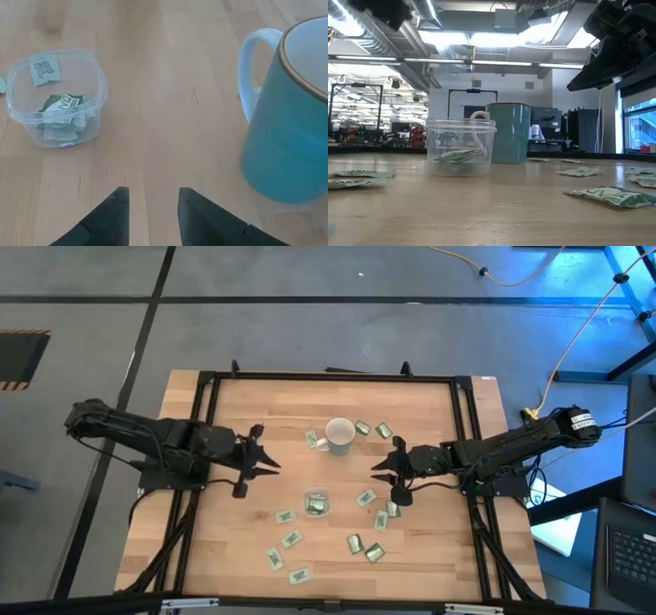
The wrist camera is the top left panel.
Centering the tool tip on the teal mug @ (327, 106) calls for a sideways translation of 9.6cm right.
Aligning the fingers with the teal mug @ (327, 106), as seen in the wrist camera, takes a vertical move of 2.9cm up.
